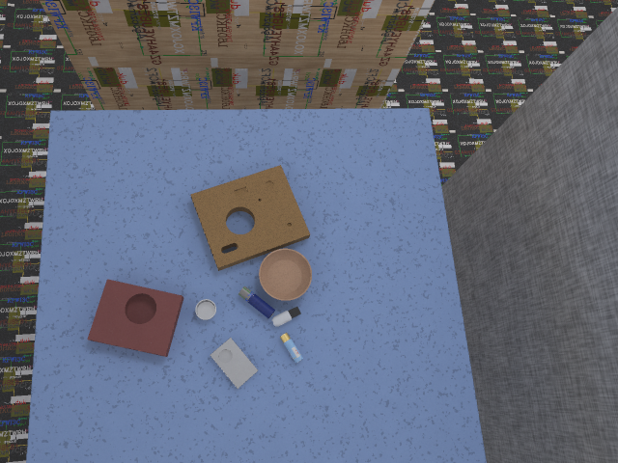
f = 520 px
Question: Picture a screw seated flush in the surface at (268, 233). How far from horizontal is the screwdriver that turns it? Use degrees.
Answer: 90

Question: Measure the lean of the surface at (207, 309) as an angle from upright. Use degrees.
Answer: 89

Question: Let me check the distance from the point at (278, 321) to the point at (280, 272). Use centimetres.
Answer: 8.5

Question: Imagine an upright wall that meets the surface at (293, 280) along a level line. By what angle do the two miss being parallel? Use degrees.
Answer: 90

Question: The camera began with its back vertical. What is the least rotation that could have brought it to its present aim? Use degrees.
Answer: 71

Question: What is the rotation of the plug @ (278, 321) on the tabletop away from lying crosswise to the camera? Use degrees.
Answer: 27

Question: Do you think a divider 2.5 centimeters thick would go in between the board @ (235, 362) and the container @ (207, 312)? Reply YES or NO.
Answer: YES

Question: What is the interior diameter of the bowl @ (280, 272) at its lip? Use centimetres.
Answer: 8.4

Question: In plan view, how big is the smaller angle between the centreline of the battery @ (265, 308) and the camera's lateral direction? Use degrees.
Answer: 37

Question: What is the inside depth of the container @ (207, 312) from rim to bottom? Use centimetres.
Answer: 1.1

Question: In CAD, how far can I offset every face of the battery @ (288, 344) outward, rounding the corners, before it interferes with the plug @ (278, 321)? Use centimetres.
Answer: 1.4

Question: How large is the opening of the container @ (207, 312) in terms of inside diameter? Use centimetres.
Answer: 3.0

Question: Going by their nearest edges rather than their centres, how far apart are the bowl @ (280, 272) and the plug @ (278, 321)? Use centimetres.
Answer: 1.4

